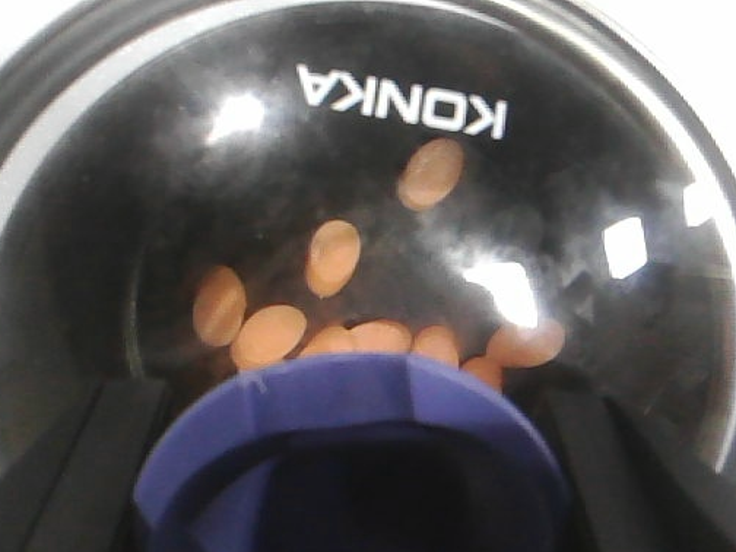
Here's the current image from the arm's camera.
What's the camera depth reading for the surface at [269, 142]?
7.9 in.
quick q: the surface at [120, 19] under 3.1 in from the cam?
No.
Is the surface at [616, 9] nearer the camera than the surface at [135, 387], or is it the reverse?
The surface at [135, 387].
